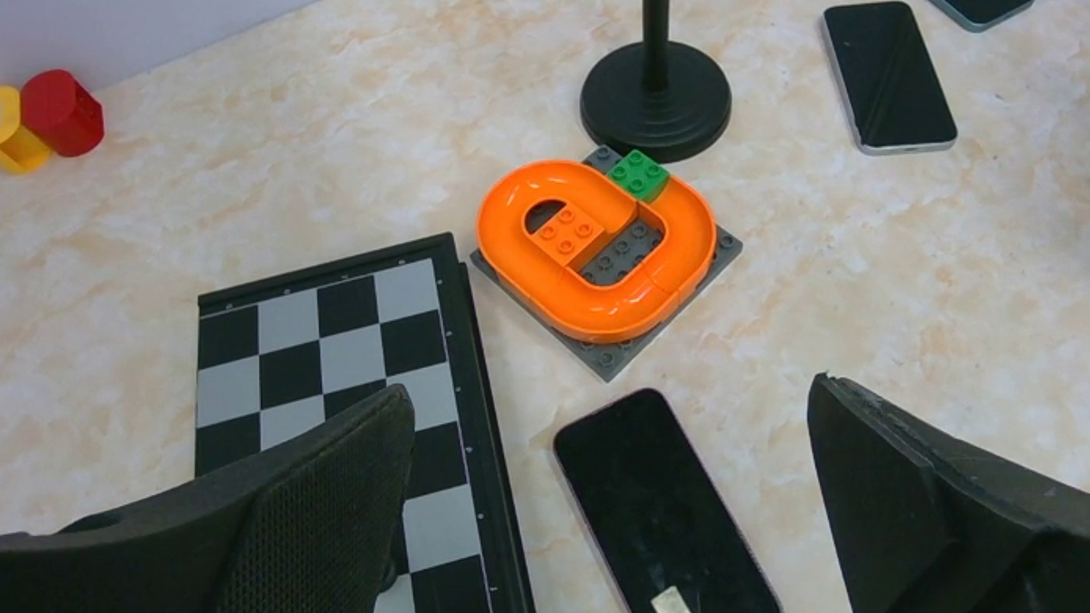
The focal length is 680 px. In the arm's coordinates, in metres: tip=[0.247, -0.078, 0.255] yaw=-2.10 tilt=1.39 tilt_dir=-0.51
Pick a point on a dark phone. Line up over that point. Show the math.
Dark phone: at (693, 587)
Where the gripper would land: (652, 571)
Offset right in the image ~ 0.021 m
Offset up in the image ~ -0.008 m
Image right, in the arm's axes = (cos(yaw), sin(yaw)) = (cos(-2.10), sin(-2.10)) = (-0.505, -0.863)
Image up, in the arm's axes = (-sin(yaw), cos(yaw)) = (0.863, -0.505)
Move = offset right * image right + offset up * image up = 0.021 * (-0.505, -0.863) + (-0.008) * (0.863, -0.505) = (-0.018, -0.014) m
Target = tip + move = (0.247, -0.078) + (-0.018, -0.014) = (0.229, -0.092) m
Distance to move = sqrt((-0.018)**2 + (-0.014)**2) = 0.023 m
Already lined up (within 0.02 m)? 0.023 >= 0.02, so no
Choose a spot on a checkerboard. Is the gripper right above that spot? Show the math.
Checkerboard: at (341, 327)
Where the gripper would land: (652, 571)
Offset right in the image ~ -0.178 m
Offset up in the image ~ 0.129 m
Image right, in the arm's axes = (cos(yaw), sin(yaw)) = (cos(-2.10), sin(-2.10)) = (-0.505, -0.863)
Image up, in the arm's axes = (-sin(yaw), cos(yaw)) = (0.863, -0.505)
Move = offset right * image right + offset up * image up = -0.178 * (-0.505, -0.863) + 0.129 * (0.863, -0.505) = (0.201, 0.088) m
Target = tip + move = (0.247, -0.078) + (0.201, 0.088) = (0.448, 0.010) m
Distance to move = sqrt(0.201**2 + 0.088**2) = 0.219 m
Lined up (within 0.02 m)? 0.219 >= 0.02, so no
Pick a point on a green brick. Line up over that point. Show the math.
Green brick: at (638, 173)
Where the gripper would land: (652, 571)
Offset right in the image ~ -0.004 m
Offset up in the image ~ 0.243 m
Image right, in the arm's axes = (cos(yaw), sin(yaw)) = (cos(-2.10), sin(-2.10)) = (-0.505, -0.863)
Image up, in the arm's axes = (-sin(yaw), cos(yaw)) = (0.863, -0.505)
Move = offset right * image right + offset up * image up = -0.004 * (-0.505, -0.863) + 0.243 * (0.863, -0.505) = (0.212, -0.119) m
Target = tip + move = (0.247, -0.078) + (0.212, -0.119) = (0.459, -0.197) m
Distance to move = sqrt(0.212**2 + (-0.119)**2) = 0.243 m
Already lined up (within 0.02 m)? 0.243 >= 0.02, so no
